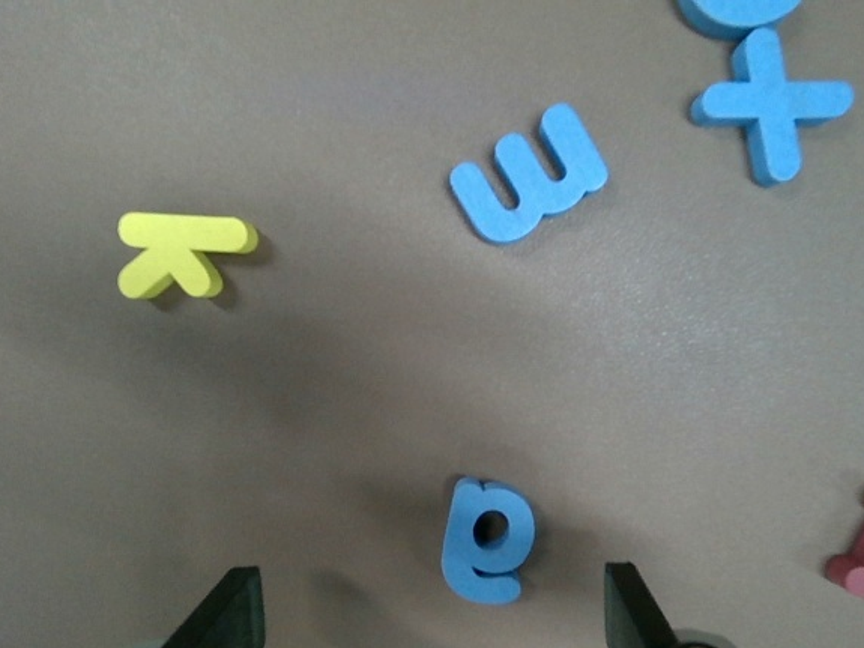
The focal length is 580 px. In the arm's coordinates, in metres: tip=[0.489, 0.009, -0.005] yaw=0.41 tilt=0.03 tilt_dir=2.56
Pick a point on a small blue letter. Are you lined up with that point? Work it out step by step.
Small blue letter: pixel (478, 570)
Where the gripper would land: (435, 571)
Error right in the image ≈ 0.012 m
Error up in the image ≈ 0.002 m
Image right, in the arm's axes = (cos(yaw), sin(yaw)) = (cos(0.41), sin(0.41)) = (0.917, 0.399)
Image up, in the arm's axes = (-sin(yaw), cos(yaw)) = (-0.399, 0.917)
Move = error right · image right + error up · image up = 0.012 · (0.917, 0.399) + 0.002 · (-0.399, 0.917) = (0.010, 0.007) m
Goal = tip + move = (0.489, 0.009) + (0.010, 0.007) = (0.499, 0.016) m
Distance to move = √(0.010² + 0.007²) = 0.012 m
Lined up (within 0.02 m)? 0.012 < 0.02, so yes
